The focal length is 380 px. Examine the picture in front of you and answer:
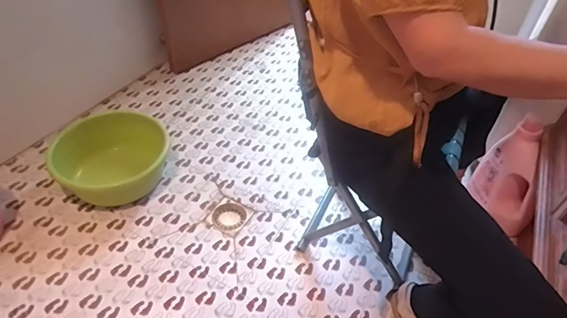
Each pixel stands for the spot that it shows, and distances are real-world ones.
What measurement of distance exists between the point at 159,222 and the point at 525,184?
3.498 feet

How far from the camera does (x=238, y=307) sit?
976mm

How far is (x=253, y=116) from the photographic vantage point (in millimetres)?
1548

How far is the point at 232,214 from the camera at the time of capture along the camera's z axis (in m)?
1.207

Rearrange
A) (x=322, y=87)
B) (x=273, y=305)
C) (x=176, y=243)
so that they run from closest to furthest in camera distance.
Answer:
1. (x=322, y=87)
2. (x=273, y=305)
3. (x=176, y=243)

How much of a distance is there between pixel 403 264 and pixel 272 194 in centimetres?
45.1

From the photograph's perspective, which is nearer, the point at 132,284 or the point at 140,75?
the point at 132,284

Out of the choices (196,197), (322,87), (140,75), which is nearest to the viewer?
(322,87)

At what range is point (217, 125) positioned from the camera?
59.26 inches

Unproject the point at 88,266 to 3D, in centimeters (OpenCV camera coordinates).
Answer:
(-52.6, 29.1, 103.9)

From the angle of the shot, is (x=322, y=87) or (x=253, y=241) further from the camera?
(x=253, y=241)

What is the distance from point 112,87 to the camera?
1752 millimetres

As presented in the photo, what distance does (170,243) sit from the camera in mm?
1109

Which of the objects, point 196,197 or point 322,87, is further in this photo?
point 196,197

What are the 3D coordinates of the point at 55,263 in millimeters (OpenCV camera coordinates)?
(-615, 282, 1041)

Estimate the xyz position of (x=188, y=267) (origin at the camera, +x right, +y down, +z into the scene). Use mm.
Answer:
(-259, 297, 1053)

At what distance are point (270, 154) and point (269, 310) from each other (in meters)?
0.588

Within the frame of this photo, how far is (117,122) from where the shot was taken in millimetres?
1306

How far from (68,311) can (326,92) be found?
835mm

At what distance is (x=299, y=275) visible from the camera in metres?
1.052

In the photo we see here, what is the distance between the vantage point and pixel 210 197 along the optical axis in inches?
48.82

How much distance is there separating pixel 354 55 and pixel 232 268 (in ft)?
2.285

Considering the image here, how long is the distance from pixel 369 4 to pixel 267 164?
36.57 inches
